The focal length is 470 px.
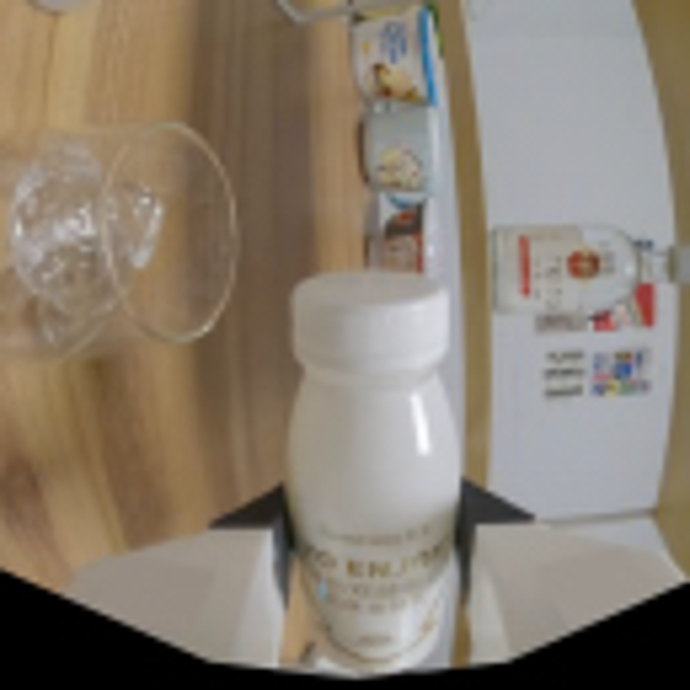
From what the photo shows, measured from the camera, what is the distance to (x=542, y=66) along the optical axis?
5.457 feet

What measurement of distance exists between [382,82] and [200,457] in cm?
50.5

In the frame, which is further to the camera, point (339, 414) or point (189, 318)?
point (189, 318)

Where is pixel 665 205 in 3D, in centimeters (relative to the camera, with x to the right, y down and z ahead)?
(140.8, -54.4, 162.6)

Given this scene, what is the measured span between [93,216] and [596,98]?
217.3cm

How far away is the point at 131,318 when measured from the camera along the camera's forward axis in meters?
0.11

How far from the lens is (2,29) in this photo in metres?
0.11

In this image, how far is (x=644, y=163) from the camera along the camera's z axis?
5.308 feet

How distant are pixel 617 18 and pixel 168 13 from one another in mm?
2063

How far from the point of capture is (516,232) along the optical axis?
0.18m

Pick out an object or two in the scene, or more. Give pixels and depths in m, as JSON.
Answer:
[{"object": "white bottle", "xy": [377, 462], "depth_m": 0.102}]

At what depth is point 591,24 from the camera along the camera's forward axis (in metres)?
1.45

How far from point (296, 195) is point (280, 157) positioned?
0.04 meters

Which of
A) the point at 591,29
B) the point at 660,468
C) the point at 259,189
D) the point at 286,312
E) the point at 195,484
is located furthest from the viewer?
the point at 660,468

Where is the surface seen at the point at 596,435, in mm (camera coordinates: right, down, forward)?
(1136, 464, 1907)

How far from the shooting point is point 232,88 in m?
0.27

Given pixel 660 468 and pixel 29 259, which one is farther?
pixel 660 468

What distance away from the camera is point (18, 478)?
141mm
